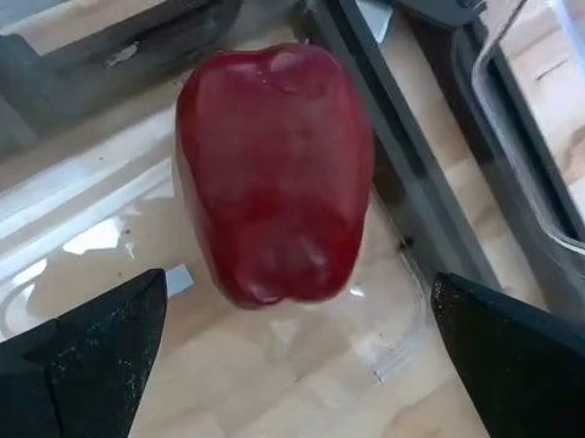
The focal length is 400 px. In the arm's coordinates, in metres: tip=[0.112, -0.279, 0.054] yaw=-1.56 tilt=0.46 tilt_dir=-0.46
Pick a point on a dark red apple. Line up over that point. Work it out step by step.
Dark red apple: pixel (274, 127)
Going straight down, the gripper lands at: (289, 283)
Error right in the picture ≈ -0.005 m
Error up in the picture ≈ 0.047 m
Picture right, in the arm's axes = (cos(yaw), sin(yaw)) = (cos(-1.56), sin(-1.56)) = (0.011, -1.000)
Picture up, in the arm's axes = (-sin(yaw), cos(yaw)) = (1.000, 0.011)
Move = error right · picture right + error up · picture up = -0.005 · (0.011, -1.000) + 0.047 · (1.000, 0.011) = (0.047, 0.006) m
New position = tip + move = (0.112, -0.279) + (0.047, 0.006) = (0.159, -0.273) m
Distance to move = √(0.047² + 0.006²) = 0.047 m
Already lined up (within 0.02 m)? 0.047 ≥ 0.02, so no
